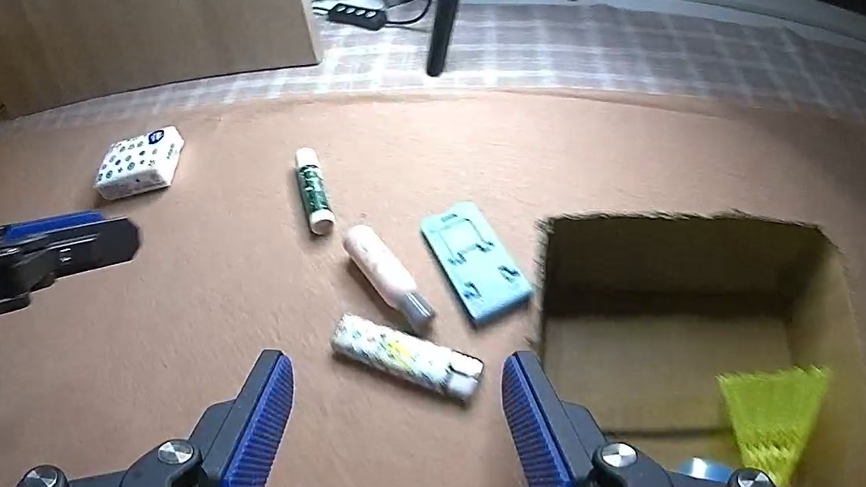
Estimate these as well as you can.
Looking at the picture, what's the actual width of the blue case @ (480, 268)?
About 3.7cm, judging by the image.

